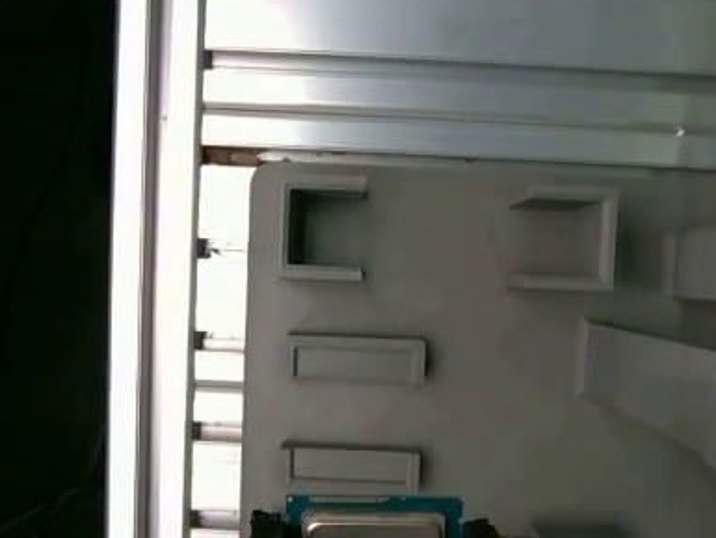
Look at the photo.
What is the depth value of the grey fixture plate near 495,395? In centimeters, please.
The depth is 31.3 centimeters.

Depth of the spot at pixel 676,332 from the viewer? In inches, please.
12.4 inches or so.

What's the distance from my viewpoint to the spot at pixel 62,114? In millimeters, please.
It's about 1141 millimeters away.

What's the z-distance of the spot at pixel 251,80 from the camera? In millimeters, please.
318 millimeters from the camera.

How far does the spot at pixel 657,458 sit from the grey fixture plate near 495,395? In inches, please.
They're about 3.0 inches apart.

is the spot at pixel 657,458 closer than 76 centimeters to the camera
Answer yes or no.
Yes.

